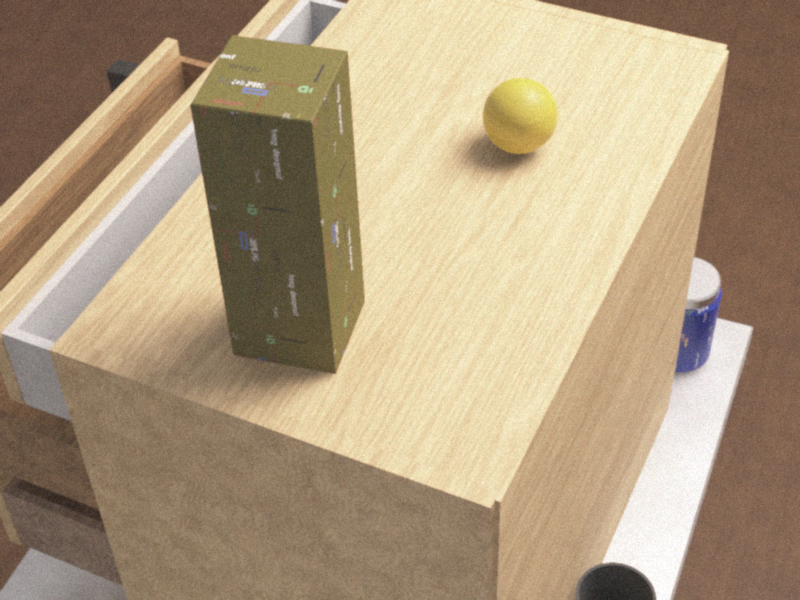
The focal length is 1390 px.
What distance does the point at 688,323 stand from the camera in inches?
56.77

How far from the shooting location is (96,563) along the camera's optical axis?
1181 millimetres

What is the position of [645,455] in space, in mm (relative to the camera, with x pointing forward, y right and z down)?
(1404, 249, 158)

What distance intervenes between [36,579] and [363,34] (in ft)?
2.019

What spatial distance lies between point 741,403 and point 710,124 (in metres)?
1.345

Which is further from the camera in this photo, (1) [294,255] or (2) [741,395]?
(2) [741,395]

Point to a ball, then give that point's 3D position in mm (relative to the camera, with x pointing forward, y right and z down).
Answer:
[520, 115], at (1016, 88, -135)

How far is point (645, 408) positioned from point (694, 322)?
0.176m

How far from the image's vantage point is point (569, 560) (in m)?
1.144

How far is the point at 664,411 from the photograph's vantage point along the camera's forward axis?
144.4cm

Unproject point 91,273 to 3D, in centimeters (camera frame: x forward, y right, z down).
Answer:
(106.0, -23.6, -2.0)

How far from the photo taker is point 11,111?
3.071 metres

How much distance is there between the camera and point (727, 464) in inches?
91.84

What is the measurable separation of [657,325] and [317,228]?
0.494 metres

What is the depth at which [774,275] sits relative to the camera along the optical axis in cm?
264.3

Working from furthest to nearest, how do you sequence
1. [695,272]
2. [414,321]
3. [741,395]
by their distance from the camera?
[741,395] > [695,272] > [414,321]

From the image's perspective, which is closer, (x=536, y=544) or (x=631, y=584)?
(x=536, y=544)

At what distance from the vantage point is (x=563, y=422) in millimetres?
943
